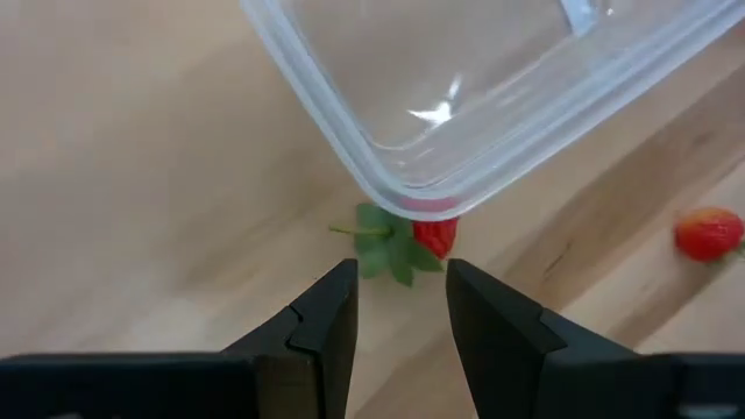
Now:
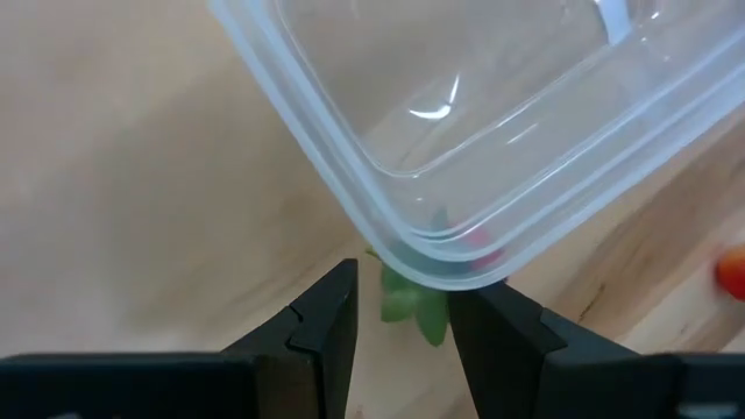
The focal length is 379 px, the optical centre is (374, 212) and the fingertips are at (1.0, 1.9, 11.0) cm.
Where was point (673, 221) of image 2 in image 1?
[635, 188]
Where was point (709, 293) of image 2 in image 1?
[670, 255]
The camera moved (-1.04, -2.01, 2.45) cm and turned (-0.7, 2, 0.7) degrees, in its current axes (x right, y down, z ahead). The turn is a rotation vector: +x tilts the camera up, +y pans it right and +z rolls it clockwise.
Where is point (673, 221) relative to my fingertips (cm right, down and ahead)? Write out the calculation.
Match in image 1: (635, 188)
Lens distortion: small
Without the rotation = (635, 188) rotated by (0.7, -2, -0.7) degrees = (616, 181)
Parallax in x = 616 - 673 = -57 px
Pixels from centre = 616 - 374 = 242 px
Depth = (focal length * move right - pixels from centre * move ahead) / parallax = (379 * (-1.04) - 242 * 2.45) / (-57) = (-394.16 - 592.9) / (-57) = -987.06 / (-57) = 17.3 cm
Right of the camera ~ 13.8 cm
Down from the camera ~ 0.4 cm
From the fingertips = (right, down, depth) - fingertips = (13.8, 0.4, 17.3) - (1.0, 1.9, 11.0) = (12.8, -1.5, 6.3) cm
If I closed now, would that point be between the fingertips? no
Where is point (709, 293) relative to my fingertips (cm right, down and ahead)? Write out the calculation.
Match in image 1: (670, 255)
Lens distortion: small
Without the rotation = (670, 255) rotated by (0.7, -2, -0.7) degrees = (649, 246)
Parallax in x = 649 - 709 = -60 px
Pixels from centre = 649 - 374 = 275 px
Depth = (focal length * move right - pixels from centre * move ahead) / parallax = (379 * (-1.04) - 275 * 2.45) / (-60) = (-394.16 - 673.75) / (-60) = -1067.91 / (-60) = 17.8 cm
Right of the camera ~ 16.0 cm
Down from the camera ~ 3.9 cm
From the fingertips = (right, down, depth) - fingertips = (16.0, 3.9, 17.8) - (1.0, 1.9, 11.0) = (15.0, 2.0, 6.8) cm
If I closed now, would that point be between the fingertips? no
